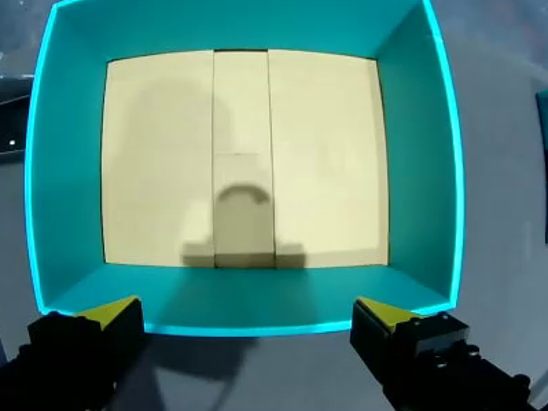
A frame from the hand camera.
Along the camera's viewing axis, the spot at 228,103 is 0.32 m out.
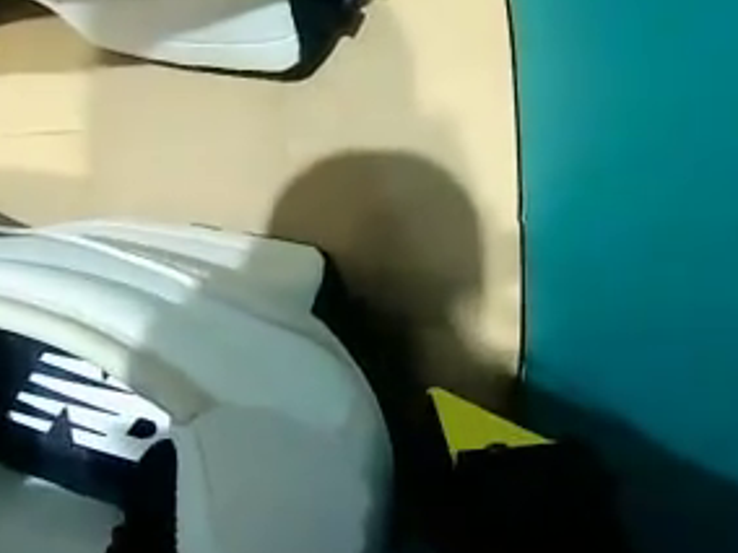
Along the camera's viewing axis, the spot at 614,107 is 0.11 m out.
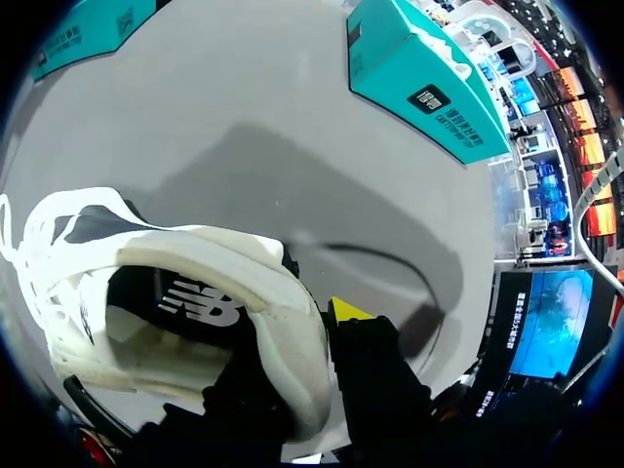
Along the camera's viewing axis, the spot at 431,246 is 0.31 m out.
